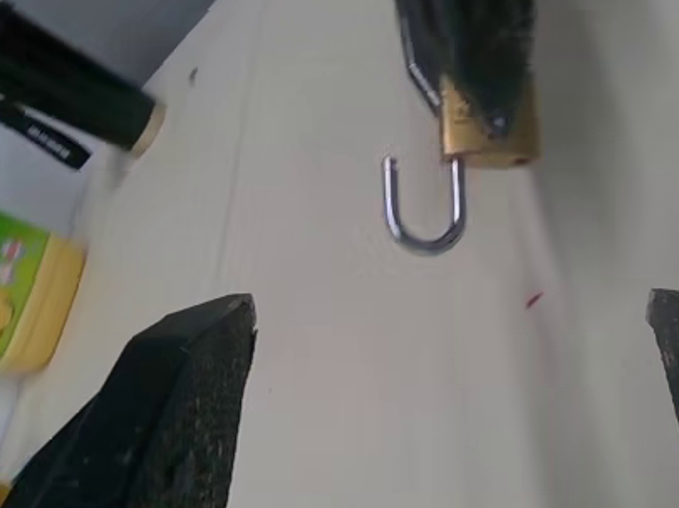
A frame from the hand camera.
Pixel column 103, row 248 is how far from the camera?
(A) 29.6 centimeters
(B) 59.9 centimeters
Answer: B
What's the distance from my viewpoint to pixel column 220, row 207?
(A) 43.9 centimeters
(B) 121.8 centimeters
(C) 73.1 centimeters
Answer: A
I need the actual distance from pixel column 567, row 346 to pixel column 215, row 369, not the on-screen one.
(A) 13.6 centimeters
(B) 29.1 centimeters
Answer: A
Tell me how far into the scene pixel column 59, row 282 sits, measured from the camera.
(A) 86.5 centimeters
(B) 59.1 centimeters
(C) 126.5 centimeters
Answer: B
What's the distance from my viewpoint to pixel column 215, row 369?
(A) 15.3 centimeters
(B) 4.7 centimeters
(C) 8.5 centimeters
Answer: C
